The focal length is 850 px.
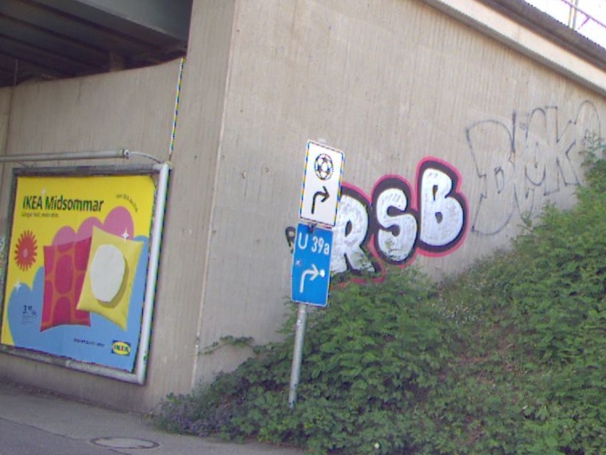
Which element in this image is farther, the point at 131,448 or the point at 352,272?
the point at 352,272

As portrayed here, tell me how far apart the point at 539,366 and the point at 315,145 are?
3.68 m

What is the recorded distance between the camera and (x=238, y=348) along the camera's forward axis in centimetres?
1098

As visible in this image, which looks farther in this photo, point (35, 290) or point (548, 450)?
point (35, 290)

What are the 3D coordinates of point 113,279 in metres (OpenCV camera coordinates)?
(-2.49, 0.70, 11.95)

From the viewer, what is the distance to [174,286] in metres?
11.2

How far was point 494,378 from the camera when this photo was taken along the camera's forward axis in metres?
10.1

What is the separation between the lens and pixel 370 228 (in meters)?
12.4

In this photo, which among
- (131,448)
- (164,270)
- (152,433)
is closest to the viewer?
(131,448)

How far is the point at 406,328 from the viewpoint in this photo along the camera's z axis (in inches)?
410

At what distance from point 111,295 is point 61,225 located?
1.63 m

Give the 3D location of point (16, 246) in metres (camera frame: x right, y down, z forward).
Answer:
(-4.29, 0.34, 13.86)

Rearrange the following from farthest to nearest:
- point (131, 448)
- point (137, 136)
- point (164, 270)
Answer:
point (137, 136), point (164, 270), point (131, 448)

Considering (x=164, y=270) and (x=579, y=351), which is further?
(x=164, y=270)

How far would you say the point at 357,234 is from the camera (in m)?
12.3

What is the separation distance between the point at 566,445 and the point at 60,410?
644 cm

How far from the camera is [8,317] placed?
13.8 metres

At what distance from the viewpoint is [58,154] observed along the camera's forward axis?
1364 centimetres

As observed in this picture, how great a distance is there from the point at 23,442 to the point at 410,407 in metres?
4.17

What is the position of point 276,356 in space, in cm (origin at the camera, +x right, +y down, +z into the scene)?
(-33, 163, 1125)

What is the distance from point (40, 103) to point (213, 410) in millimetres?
6147

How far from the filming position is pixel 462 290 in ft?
41.0

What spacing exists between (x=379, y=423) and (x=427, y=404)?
1.12 meters
